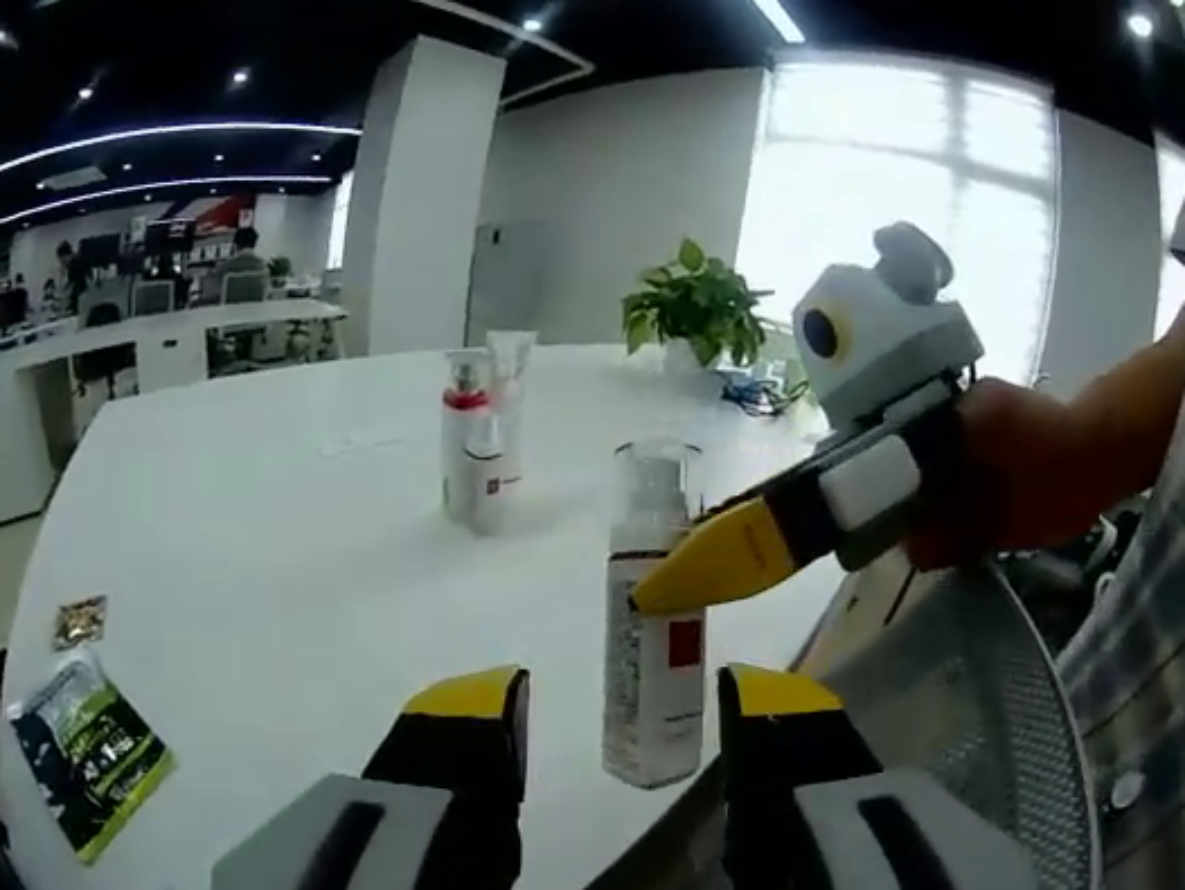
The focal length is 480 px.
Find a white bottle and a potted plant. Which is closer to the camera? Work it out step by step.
White bottle: at (652, 650), depth: about 14.1 cm
Potted plant: at (692, 305), depth: about 109.5 cm
Compare the depths: 14.1 < 109.5
Closer: white bottle
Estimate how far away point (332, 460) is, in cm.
53.1
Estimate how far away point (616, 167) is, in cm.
278.2
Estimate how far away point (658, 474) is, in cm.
16.3
